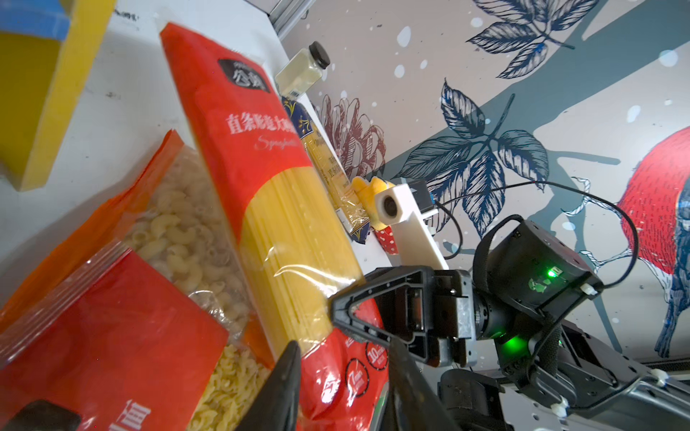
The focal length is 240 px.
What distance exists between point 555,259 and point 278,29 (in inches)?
28.12

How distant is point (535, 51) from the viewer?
43.2 centimetres

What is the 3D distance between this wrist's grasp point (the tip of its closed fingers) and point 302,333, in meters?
0.063

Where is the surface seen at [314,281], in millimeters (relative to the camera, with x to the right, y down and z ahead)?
(-20, 45, 162)

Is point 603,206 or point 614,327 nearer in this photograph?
point 603,206

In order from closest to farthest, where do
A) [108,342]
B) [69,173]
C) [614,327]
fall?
[108,342] → [69,173] → [614,327]

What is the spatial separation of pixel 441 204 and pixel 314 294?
1.521 feet

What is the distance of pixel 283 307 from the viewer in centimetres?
15.1

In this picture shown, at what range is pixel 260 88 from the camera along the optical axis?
0.654 ft

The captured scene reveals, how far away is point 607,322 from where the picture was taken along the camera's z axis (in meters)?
0.497

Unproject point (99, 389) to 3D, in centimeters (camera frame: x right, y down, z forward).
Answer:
(-13.1, 9.0, 12.9)

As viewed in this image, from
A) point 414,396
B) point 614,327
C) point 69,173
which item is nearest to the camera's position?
point 414,396

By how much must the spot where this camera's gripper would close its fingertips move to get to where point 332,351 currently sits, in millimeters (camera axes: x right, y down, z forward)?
(-7, 34, 61)

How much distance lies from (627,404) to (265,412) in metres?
0.325

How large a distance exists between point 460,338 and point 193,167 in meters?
0.263

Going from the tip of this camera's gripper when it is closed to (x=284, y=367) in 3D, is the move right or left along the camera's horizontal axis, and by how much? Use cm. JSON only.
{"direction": "left", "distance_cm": 1.9}

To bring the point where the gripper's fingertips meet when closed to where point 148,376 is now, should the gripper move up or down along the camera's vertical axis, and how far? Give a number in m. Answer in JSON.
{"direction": "down", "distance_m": 0.041}

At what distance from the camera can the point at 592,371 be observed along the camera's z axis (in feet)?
0.705

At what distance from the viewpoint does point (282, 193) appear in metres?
0.169

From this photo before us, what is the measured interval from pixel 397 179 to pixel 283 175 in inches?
18.31

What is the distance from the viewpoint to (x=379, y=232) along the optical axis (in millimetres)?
553

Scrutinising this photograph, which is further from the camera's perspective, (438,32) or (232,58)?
(438,32)

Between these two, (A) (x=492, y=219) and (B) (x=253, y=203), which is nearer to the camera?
(B) (x=253, y=203)

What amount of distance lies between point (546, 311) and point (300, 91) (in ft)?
1.544

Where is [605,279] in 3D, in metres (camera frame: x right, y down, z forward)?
(0.518, 0.127, 0.478)

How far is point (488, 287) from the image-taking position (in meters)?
0.231

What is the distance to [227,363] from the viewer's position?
178mm
